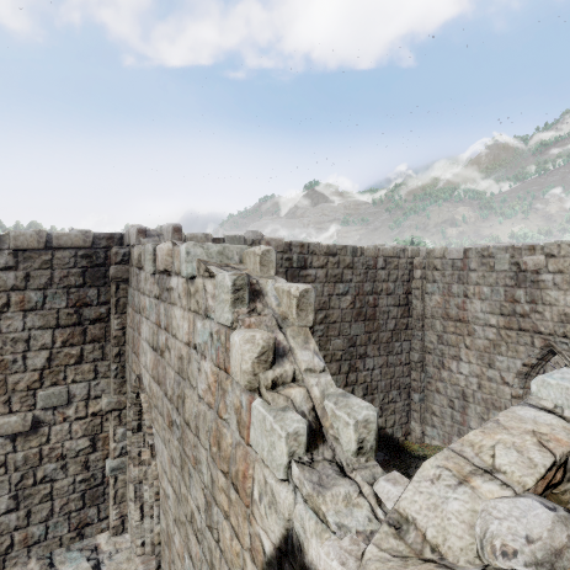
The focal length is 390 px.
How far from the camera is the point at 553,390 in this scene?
165 cm

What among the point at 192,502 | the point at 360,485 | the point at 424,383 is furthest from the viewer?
the point at 424,383

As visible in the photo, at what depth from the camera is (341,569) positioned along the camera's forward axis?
1.88 metres

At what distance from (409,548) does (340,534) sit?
0.93m

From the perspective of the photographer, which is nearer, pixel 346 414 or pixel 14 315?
pixel 346 414

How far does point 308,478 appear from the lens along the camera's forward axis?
2.38 meters

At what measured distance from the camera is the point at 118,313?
28.8ft

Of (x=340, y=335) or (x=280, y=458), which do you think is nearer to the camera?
(x=280, y=458)

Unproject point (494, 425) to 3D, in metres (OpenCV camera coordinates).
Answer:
(0.84, 0.56, 1.54)

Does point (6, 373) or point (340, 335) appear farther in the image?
point (340, 335)

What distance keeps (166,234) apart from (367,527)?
20.6 ft

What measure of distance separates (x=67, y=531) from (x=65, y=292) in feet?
17.3

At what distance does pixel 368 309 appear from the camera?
12755 millimetres

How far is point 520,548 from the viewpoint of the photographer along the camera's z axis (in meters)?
1.08

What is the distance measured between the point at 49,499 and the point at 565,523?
10441 mm

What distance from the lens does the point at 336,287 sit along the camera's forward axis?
1204 cm

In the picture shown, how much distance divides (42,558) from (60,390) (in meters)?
3.55

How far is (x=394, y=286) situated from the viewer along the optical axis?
13280 millimetres

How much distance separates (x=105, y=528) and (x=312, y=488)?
942 centimetres

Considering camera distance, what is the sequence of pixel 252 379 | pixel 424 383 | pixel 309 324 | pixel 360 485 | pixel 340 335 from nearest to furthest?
pixel 360 485
pixel 252 379
pixel 309 324
pixel 340 335
pixel 424 383

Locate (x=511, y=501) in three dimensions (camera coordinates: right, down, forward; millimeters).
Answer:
(692, 660, 1177)

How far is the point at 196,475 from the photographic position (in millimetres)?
4369

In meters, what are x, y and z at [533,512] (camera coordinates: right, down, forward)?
(0.74, 0.67, 1.14)
